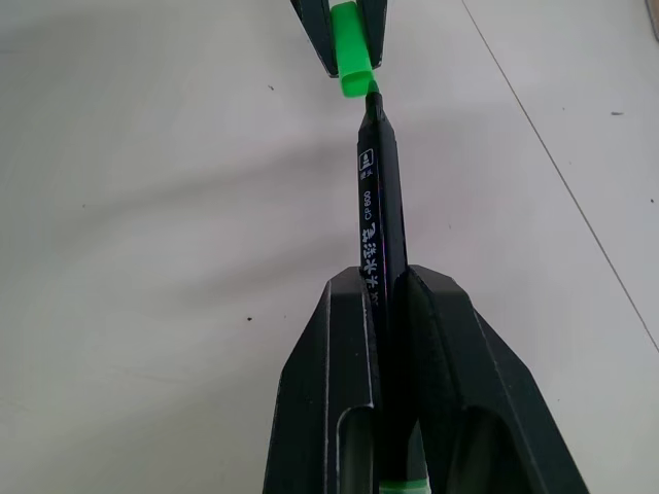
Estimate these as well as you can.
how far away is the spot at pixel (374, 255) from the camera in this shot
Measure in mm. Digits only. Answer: 94
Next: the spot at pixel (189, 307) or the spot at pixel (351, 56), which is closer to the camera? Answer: spot at pixel (351, 56)
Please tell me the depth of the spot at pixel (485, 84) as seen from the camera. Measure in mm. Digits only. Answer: 251
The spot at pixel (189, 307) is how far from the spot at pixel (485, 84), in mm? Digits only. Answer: 217
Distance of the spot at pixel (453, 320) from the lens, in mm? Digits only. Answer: 67
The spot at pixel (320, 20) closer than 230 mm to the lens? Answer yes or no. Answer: Yes.
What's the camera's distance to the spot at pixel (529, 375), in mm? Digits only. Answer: 62
